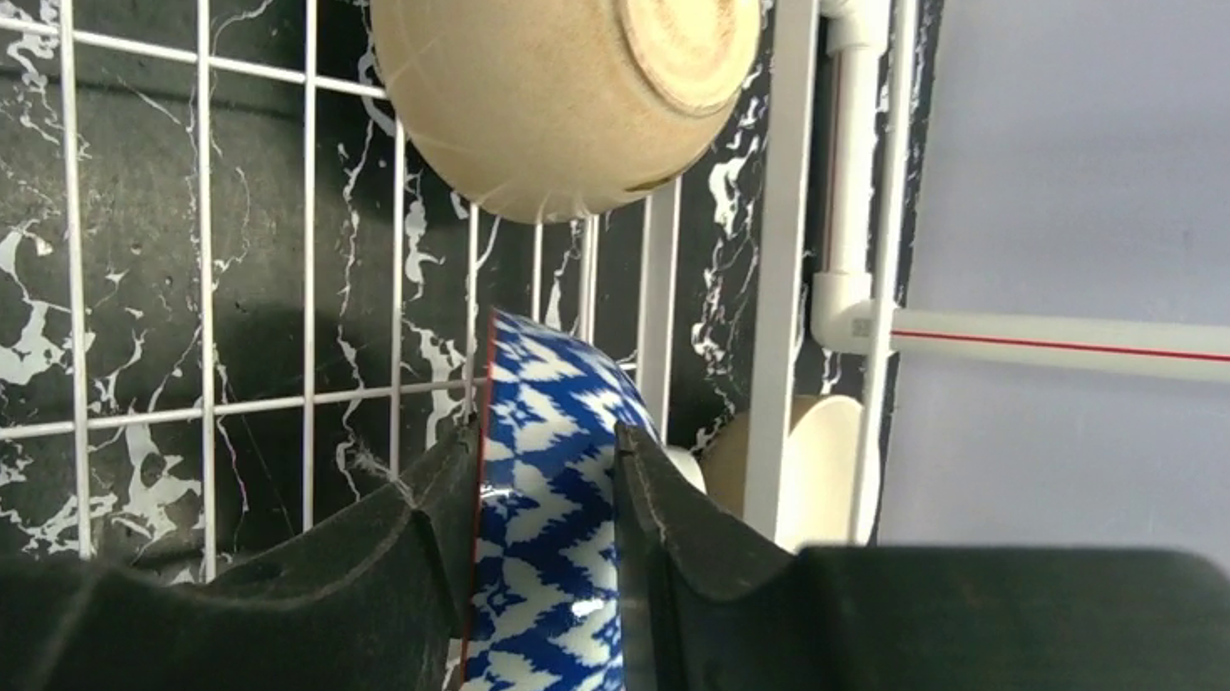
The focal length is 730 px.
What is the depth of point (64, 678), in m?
0.034
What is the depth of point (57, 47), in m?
0.184
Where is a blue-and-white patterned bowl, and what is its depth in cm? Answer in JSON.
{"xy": [543, 670], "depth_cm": 13.5}
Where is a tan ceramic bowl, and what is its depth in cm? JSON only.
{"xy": [568, 54], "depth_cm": 17.2}
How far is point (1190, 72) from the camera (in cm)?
47.8
